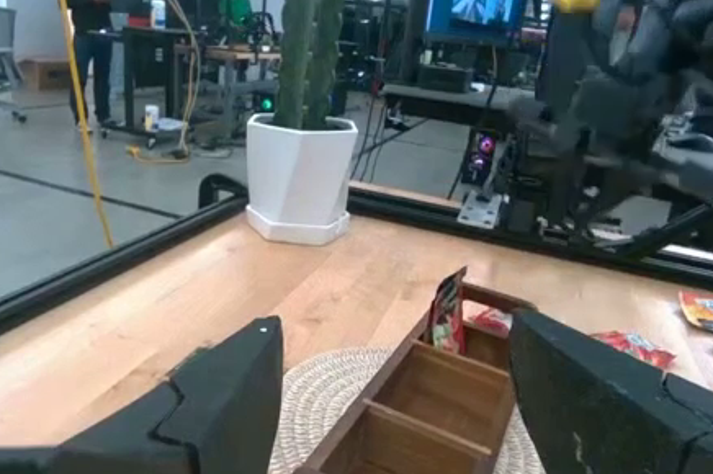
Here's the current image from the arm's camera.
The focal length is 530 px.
Q1. Find the offset of the wooden tray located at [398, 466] from the fingertip point, expressed in the gripper frame.
A1. Move the gripper 0.020 m to the right, 0.164 m down and 0.133 m forward.

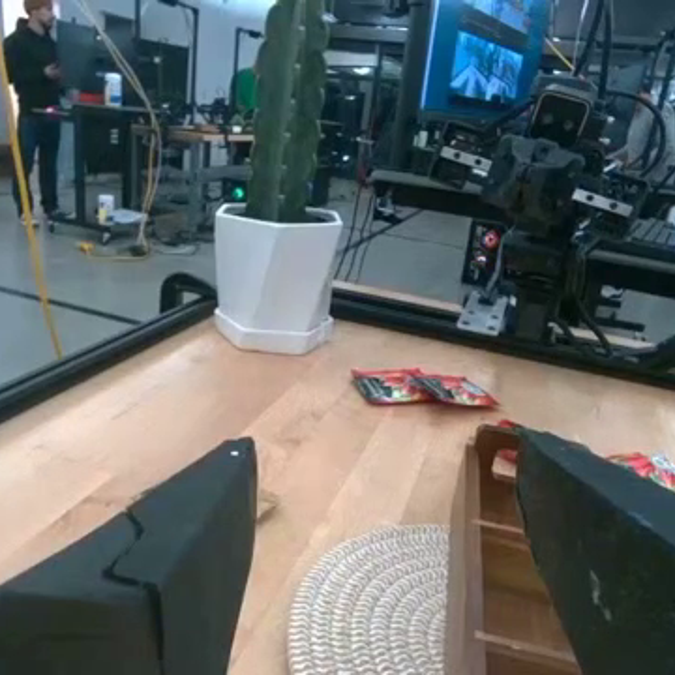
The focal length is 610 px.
Q2. Find the offset of the wooden tray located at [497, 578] from the fingertip point, expressed in the gripper frame.
A2. Move the gripper 0.082 m to the right, 0.175 m down and 0.167 m forward.

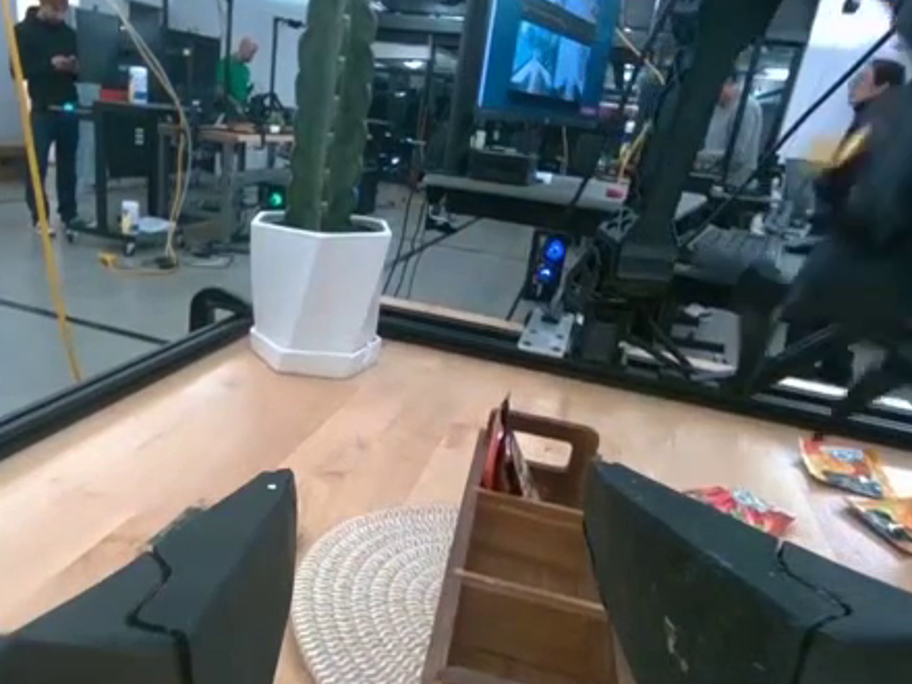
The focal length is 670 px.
Q3. Find the offset of the wooden tray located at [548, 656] from the fingertip point, expressed in the gripper frame.
A3. Move the gripper 0.067 m to the right, 0.167 m down and 0.139 m forward.

